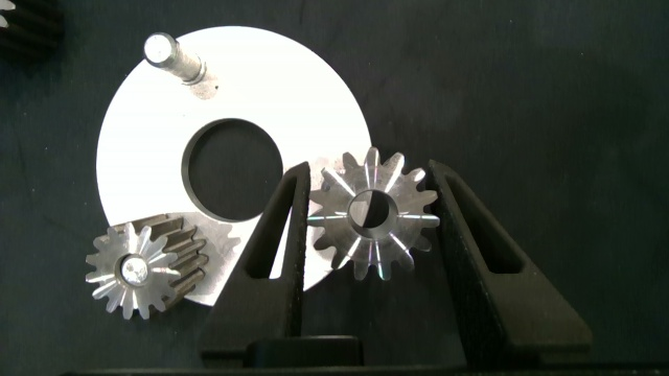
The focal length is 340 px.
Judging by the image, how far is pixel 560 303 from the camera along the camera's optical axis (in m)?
0.07

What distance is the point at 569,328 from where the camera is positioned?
0.209 ft

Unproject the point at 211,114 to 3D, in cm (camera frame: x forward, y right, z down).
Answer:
(16.4, -6.2, -3.6)

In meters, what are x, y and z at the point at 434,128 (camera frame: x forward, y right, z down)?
(0.166, 0.047, -0.029)

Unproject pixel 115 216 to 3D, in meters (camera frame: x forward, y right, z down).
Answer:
(0.169, -0.112, 0.014)

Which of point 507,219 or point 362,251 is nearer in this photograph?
point 362,251

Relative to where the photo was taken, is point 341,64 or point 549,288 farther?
point 341,64

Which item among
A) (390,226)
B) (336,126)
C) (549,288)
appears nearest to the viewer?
(549,288)

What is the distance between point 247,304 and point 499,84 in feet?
0.50

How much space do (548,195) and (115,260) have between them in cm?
20.0

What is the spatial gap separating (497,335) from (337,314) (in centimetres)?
11.9

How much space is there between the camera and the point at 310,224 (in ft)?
0.35

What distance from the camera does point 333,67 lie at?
0.17 metres

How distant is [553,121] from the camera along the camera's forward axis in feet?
0.54

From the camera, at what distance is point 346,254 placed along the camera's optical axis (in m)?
0.11

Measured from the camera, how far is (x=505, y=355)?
0.208ft

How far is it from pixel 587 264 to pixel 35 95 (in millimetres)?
292

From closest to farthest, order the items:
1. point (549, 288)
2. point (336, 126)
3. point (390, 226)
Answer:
point (549, 288)
point (390, 226)
point (336, 126)

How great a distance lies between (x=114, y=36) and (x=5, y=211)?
10.8 centimetres

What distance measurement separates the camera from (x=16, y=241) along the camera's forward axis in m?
0.18

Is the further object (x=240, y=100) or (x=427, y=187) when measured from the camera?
(x=240, y=100)

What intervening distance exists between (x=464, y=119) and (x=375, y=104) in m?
0.04

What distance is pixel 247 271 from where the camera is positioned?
7.8cm
